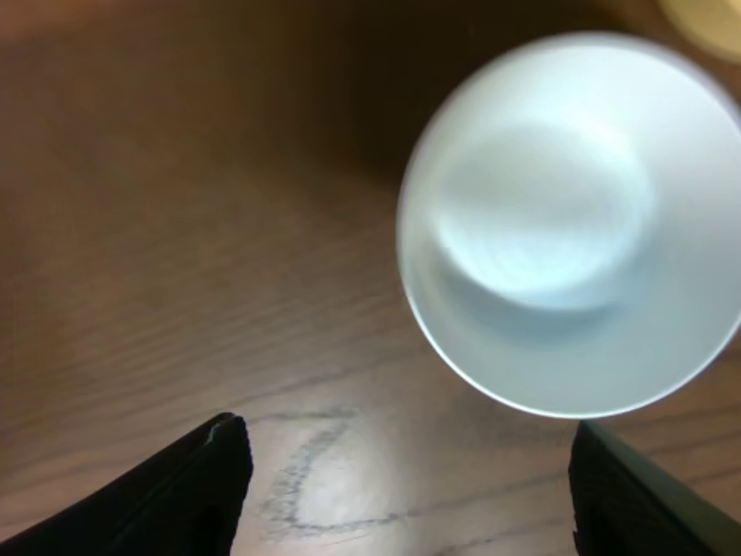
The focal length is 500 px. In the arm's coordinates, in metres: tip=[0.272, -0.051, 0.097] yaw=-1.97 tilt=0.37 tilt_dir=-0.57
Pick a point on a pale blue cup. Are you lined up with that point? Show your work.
Pale blue cup: pixel (584, 224)
Where the gripper would land: (387, 345)
Offset right in the image ≈ 0.078 m
Offset up in the image ≈ 0.049 m
Image right, in the arm's axes = (cos(yaw), sin(yaw)) = (cos(-1.97), sin(-1.97)) = (-0.389, -0.921)
Image up, in the arm's axes = (-sin(yaw), cos(yaw)) = (0.921, -0.389)
Move = offset right · image right + offset up · image up = 0.078 · (-0.389, -0.921) + 0.049 · (0.921, -0.389) = (0.015, -0.091) m
Goal = tip + move = (0.272, -0.051) + (0.015, -0.091) = (0.287, -0.142) m
Length of the move = √(0.015² + (-0.091)²) = 0.092 m
Lined up (within 0.02 m)? 0.092 ≥ 0.02, so no
